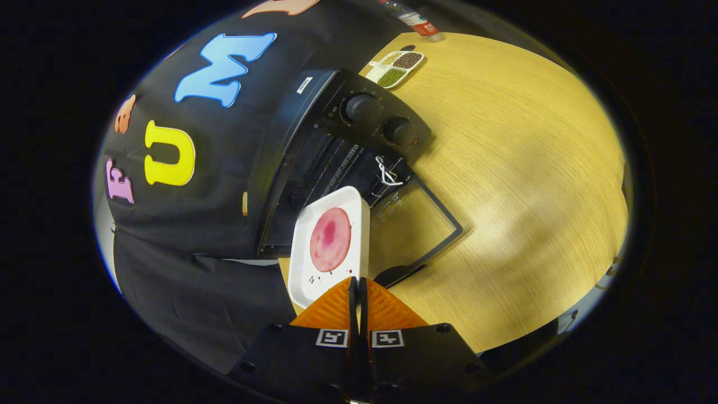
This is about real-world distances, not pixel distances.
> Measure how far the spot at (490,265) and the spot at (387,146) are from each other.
20.9 cm
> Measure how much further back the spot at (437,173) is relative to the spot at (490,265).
8.0 cm
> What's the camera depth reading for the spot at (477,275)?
17.0 cm
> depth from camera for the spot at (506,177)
16.3 cm
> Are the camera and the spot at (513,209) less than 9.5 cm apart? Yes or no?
No
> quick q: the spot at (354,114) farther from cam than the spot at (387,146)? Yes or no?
No
